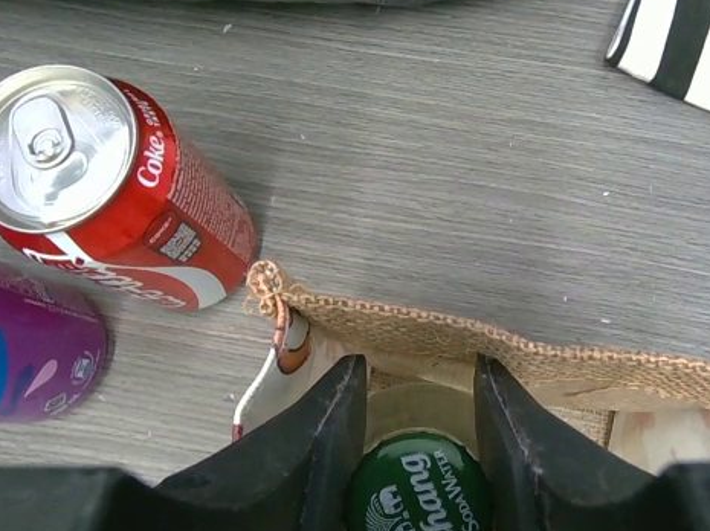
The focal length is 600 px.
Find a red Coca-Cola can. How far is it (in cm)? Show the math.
Location: (81, 171)
Edges: (79, 274), (144, 93)
Apparent size = sqrt((144 - 79)**2 + (274 - 93)**2) = 192 px
True size ~ 6.2 cm
Depth = focal length * true size / apparent size = 600 * 6.2 / 192 = 19.4 cm
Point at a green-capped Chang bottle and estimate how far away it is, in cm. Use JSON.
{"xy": [417, 518], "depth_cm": 10.6}
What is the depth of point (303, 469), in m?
0.082
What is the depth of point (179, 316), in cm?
28.6
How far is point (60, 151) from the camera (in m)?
0.179
